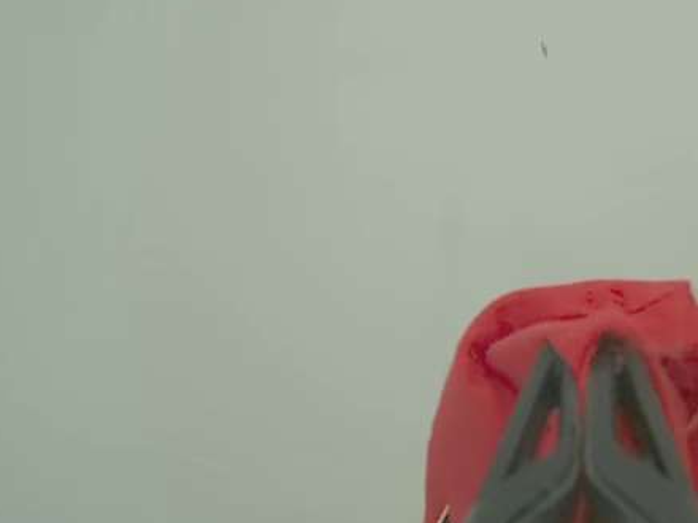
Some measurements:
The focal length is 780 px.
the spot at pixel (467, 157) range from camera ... 52.1 centimeters
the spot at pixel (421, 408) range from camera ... 56.9 centimeters
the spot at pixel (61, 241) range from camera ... 49.2 centimeters
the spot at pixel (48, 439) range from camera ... 52.2 centimeters
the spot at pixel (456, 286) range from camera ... 54.7 centimeters
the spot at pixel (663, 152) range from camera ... 55.0 centimeters
